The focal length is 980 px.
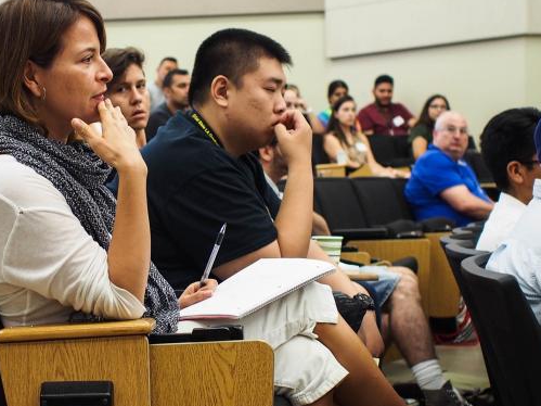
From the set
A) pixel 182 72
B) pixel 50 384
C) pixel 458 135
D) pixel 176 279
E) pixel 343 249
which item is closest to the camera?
pixel 50 384

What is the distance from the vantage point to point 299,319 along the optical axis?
1935 millimetres

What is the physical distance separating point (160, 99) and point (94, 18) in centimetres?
599

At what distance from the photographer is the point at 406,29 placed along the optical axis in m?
9.75

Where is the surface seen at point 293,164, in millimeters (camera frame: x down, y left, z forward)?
(-101, -59, 2596)

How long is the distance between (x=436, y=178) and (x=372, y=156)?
131 inches

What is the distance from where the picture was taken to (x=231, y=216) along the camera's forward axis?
2.29m

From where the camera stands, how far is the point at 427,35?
9.61 m

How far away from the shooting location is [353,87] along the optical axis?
33.8 ft

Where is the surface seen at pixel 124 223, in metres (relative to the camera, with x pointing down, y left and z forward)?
(0.03, 0.23, 1.57)

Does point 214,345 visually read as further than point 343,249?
No

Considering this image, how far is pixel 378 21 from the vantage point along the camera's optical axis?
9.93 m

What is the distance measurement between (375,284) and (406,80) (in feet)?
22.0

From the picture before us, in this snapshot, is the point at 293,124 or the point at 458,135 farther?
the point at 458,135

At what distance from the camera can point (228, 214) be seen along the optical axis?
229cm

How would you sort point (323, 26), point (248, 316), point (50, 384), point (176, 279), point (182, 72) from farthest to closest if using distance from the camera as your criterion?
point (323, 26) → point (182, 72) → point (176, 279) → point (248, 316) → point (50, 384)

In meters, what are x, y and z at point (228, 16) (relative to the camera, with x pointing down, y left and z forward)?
(-1.99, 0.45, 10.56)

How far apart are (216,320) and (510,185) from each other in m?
1.69

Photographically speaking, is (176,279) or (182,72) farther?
(182,72)

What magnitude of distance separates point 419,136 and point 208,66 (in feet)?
21.3

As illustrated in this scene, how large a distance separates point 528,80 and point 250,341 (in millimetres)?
7807

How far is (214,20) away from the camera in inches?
417

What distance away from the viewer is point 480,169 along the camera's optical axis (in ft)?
25.4
